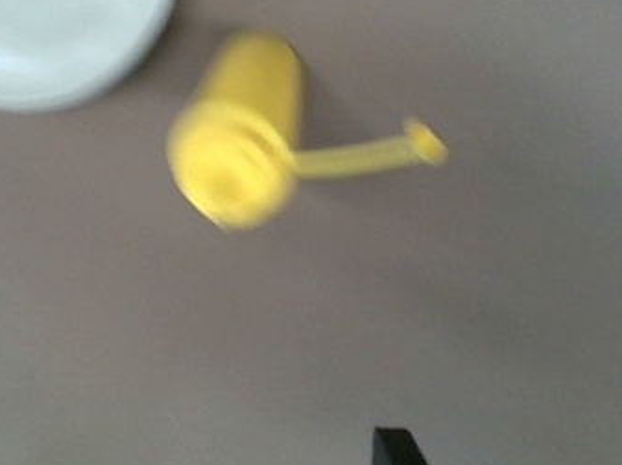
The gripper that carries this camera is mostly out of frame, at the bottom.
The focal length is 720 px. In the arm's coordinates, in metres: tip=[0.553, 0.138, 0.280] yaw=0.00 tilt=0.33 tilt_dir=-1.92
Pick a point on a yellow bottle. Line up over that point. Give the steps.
Yellow bottle: pixel (242, 128)
Spot straight below the gripper: (225, 196)
Offset right in the picture ≈ 0.005 m
Offset up in the picture ≈ 0.024 m
Picture right, in the arm's axes = (cos(yaw), sin(yaw)) = (cos(0.00), sin(0.00)) = (1.000, 0.000)
Picture up, in the arm's axes = (-sin(yaw), cos(yaw)) = (0.000, 1.000)
Move = offset right * picture right + offset up * picture up = 0.005 * (1.000, 0.000) + 0.024 * (0.000, 1.000) = (0.005, 0.024) m
Goal = tip + move = (0.553, 0.138) + (0.005, 0.024) = (0.558, 0.162) m
Distance to move = sqrt(0.005^2 + 0.024^2) = 0.025 m
Lined up before moving (within 0.02 m)? 0.025 >= 0.02, so no
